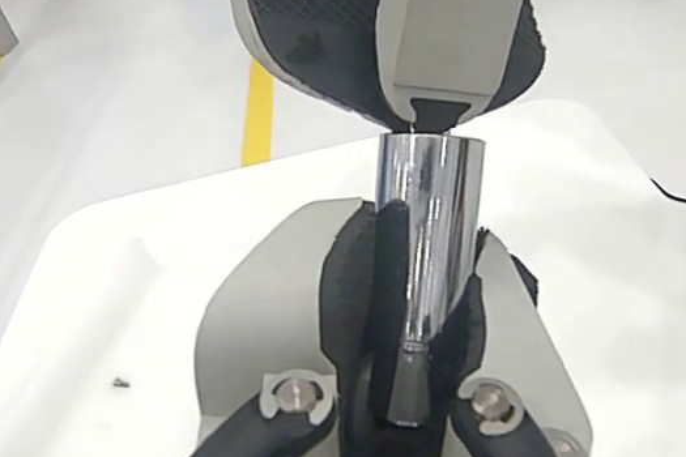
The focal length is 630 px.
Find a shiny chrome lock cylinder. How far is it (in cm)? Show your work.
Pixel: (434, 196)
Edges: (414, 423), (433, 134)
Apparent span = sqrt((433 - 414)^2 + (423 - 134)^2) = 290 px
Actual span ≈ 5.0 cm
Distance = focal length * actual span / apparent span = 630 * 5.0 / 290 = 10.9 cm
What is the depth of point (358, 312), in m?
0.105
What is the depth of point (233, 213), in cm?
63.0
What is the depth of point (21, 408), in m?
0.436
